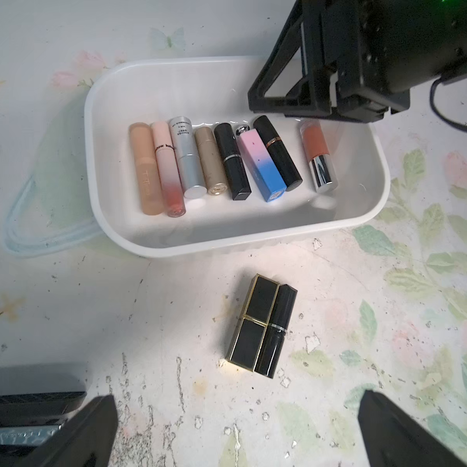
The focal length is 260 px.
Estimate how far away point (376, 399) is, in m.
0.084
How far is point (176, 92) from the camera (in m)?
0.251
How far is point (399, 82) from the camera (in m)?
0.148
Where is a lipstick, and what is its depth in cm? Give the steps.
Position in the image: (181, 133)
Edge pixels: (178, 116), (196, 198)
Size in the image = sqrt((196 - 178)^2 + (198 - 116)^2) = 84 px
True size: about 8.1 cm
Depth = focal length * true size / size in the image = 260 * 8.1 / 84 = 25.1 cm
